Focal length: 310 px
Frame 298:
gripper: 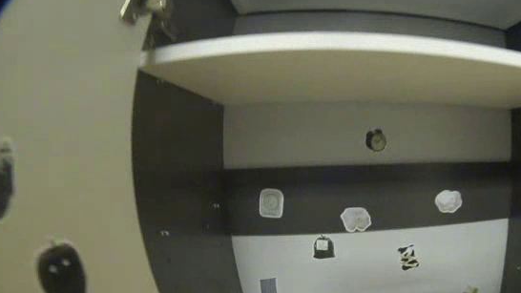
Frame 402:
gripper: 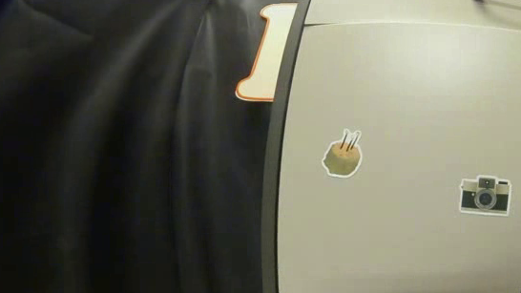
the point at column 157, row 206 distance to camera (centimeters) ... 66.7
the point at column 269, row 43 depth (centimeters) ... 73.5
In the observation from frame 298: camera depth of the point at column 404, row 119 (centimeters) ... 43.3
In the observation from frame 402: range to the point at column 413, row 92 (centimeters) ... 26.3
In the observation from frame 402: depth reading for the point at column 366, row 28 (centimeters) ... 30.3
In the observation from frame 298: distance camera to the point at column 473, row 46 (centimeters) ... 18.4
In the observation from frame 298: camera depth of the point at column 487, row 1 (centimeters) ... 30.5
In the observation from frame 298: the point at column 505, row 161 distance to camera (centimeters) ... 38.6
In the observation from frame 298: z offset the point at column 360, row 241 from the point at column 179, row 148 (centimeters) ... 11.0
